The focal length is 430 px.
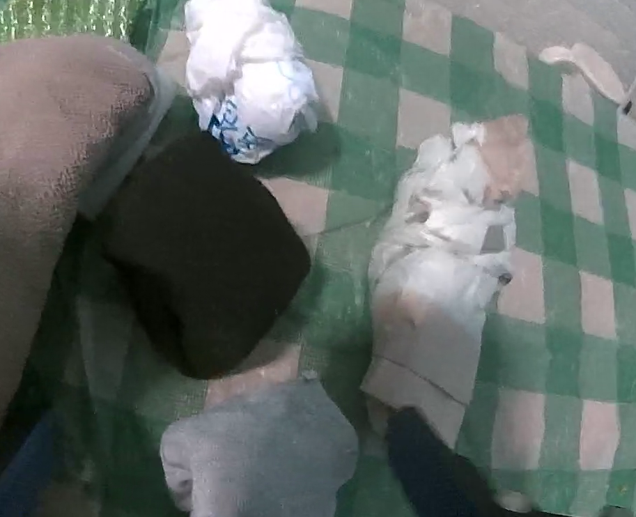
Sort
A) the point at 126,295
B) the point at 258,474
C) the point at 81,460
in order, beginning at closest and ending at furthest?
the point at 258,474
the point at 81,460
the point at 126,295

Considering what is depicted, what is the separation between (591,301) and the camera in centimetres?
20.1

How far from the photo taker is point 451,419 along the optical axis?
5.29 inches

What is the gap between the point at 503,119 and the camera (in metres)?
0.149

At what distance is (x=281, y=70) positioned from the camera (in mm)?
140

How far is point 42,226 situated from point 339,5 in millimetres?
193

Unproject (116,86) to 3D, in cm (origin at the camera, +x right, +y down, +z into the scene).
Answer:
(-6.1, -5.6, 11.8)

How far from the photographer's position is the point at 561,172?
0.731 feet

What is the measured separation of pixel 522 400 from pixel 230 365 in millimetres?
131

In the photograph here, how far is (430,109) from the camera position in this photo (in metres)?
0.207

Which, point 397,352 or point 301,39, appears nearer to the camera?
point 397,352

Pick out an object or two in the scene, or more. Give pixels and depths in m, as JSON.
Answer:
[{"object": "black cloth", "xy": [203, 260], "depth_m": 0.114}]

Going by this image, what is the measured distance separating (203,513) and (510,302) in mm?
160

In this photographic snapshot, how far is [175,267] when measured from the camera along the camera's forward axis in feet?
0.366

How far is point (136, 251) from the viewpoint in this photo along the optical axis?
112 mm

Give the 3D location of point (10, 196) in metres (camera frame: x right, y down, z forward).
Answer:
(-0.075, -0.017, 0.086)

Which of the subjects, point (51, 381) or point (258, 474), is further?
point (51, 381)

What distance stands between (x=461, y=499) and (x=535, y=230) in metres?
0.165
